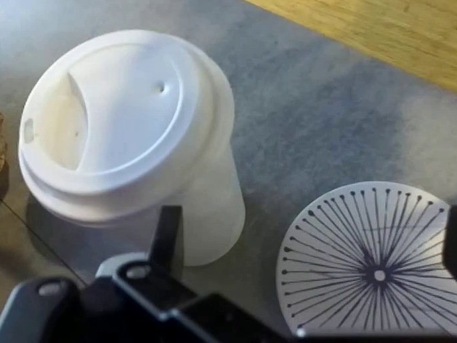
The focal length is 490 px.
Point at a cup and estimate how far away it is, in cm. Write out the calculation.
Location: (126, 153)
Endpoints: (110, 228), (181, 39)
Apparent size = √((181 - 110)² + (228 - 39)²) = 202 px
True size ≈ 7.9 cm
Distance from the camera = focal length × true size / apparent size = 490 × 7.9 / 202 = 19.2 cm
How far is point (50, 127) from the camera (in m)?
0.19
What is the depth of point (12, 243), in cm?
31.1
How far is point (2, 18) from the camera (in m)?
0.42
